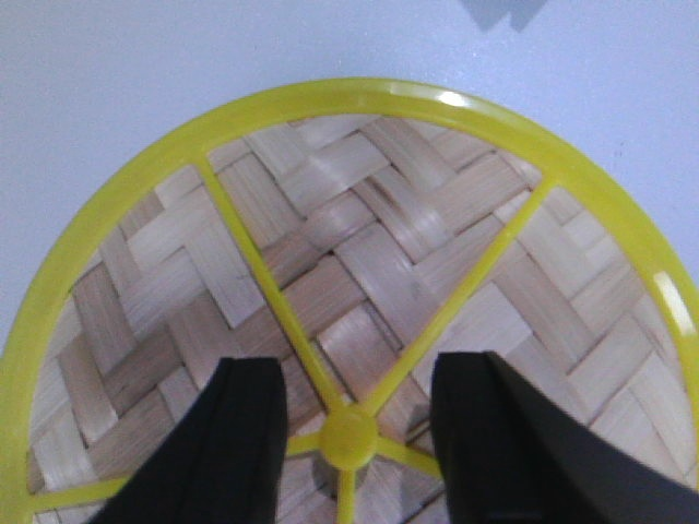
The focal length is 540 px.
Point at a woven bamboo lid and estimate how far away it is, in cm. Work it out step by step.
Position in the image: (343, 246)
Edge pixels: (59, 318), (663, 318)
Size in pixels = 663 - 59 = 604 px
True size ≈ 17.2 cm
Depth = focal length * true size / size in pixels = 540 * 17.2 / 604 = 15.4 cm
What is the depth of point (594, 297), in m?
0.15
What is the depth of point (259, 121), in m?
0.17
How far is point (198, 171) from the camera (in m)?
0.16
